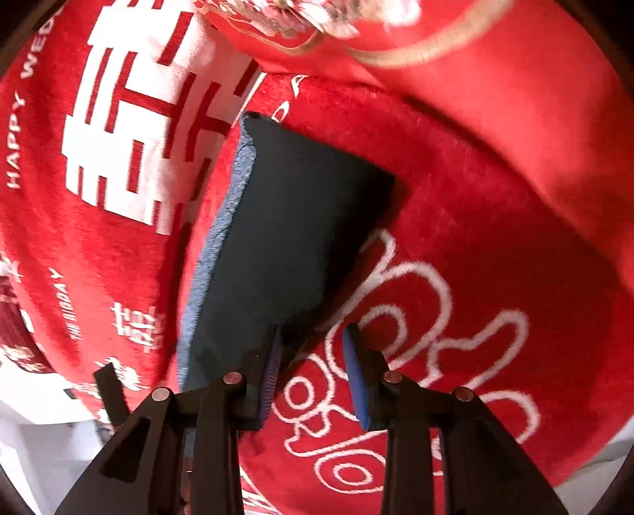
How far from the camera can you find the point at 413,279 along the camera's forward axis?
0.344 ft

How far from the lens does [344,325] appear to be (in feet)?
0.43

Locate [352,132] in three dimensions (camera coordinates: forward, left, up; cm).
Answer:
(12.7, -2.4, 8.0)

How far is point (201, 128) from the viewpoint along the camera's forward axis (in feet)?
0.81

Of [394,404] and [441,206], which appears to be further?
[441,206]

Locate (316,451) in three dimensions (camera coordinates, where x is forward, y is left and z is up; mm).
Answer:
(148, -3, -139)

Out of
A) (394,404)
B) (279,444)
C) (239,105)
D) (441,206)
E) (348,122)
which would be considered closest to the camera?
(394,404)

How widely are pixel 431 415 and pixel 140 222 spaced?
0.38 m

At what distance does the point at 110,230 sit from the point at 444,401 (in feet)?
1.38

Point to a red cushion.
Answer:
(495, 99)

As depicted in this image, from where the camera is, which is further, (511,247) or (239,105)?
(239,105)

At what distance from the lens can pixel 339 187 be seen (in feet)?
0.39

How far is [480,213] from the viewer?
0.271 feet

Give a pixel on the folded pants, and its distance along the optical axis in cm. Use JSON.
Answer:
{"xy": [293, 237], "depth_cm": 14.1}

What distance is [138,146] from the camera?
0.22 meters

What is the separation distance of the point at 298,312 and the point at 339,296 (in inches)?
1.13

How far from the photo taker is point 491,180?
0.08 m

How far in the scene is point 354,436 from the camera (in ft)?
0.41

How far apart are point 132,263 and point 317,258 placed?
0.35m
